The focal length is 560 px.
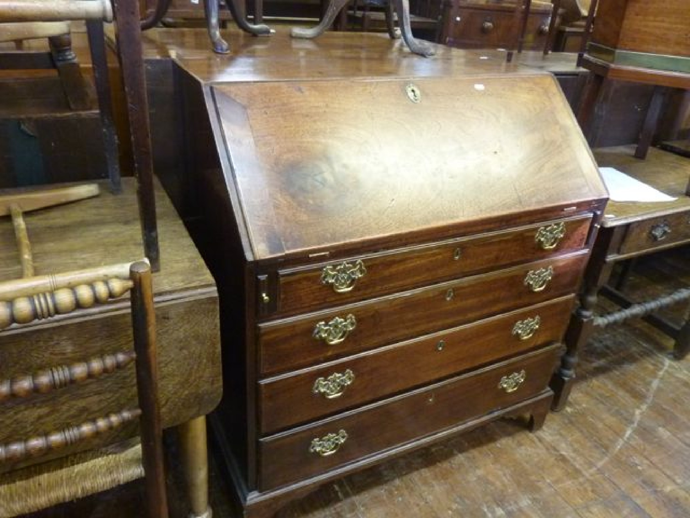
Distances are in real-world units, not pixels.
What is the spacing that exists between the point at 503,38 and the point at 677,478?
2542 millimetres

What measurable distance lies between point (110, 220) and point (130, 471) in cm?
51

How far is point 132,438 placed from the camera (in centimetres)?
107

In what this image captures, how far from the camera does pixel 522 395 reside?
68.4 inches

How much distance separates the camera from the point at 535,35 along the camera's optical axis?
350 centimetres

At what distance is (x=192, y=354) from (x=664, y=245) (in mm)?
1522

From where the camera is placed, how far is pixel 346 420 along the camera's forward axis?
1386mm

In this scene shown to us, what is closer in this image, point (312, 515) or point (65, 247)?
point (65, 247)

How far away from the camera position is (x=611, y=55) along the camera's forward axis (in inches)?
69.4

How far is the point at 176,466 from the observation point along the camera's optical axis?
5.34 feet

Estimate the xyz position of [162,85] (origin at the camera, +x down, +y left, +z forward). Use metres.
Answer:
(-0.41, 0.43, 1.31)

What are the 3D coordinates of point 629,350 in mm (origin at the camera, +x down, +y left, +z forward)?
(374, -1166, 2303)

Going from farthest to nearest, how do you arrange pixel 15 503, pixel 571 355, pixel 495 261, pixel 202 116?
pixel 571 355, pixel 495 261, pixel 202 116, pixel 15 503

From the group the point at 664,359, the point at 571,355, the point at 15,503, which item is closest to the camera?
the point at 15,503

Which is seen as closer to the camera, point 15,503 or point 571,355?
point 15,503

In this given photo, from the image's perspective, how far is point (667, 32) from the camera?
1.66 metres

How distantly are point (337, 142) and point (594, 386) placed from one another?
150cm

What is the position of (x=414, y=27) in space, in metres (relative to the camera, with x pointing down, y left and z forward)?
(-1.38, -0.42, 3.35)

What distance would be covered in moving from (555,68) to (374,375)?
1144 millimetres

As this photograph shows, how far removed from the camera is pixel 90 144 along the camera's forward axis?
4.57ft

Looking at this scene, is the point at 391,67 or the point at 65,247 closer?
the point at 65,247

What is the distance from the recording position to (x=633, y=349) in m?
2.31

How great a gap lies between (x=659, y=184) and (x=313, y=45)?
1274 mm
